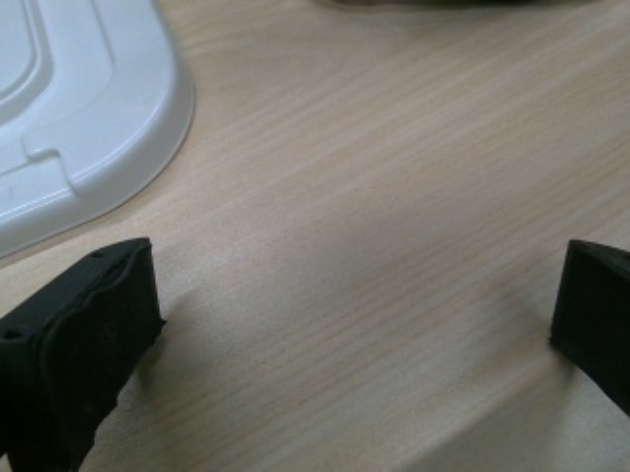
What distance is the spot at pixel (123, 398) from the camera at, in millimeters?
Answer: Somewhere near 93 mm.
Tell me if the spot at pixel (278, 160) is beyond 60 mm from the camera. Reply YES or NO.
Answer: YES.
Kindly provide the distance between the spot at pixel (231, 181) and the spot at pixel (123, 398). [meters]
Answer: It's about 0.059 m.
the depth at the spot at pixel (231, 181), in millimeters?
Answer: It's roughly 117 mm from the lens.
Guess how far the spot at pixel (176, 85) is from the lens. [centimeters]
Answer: Close to 11.8 cm.
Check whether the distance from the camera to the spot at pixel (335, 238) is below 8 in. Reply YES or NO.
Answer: YES.
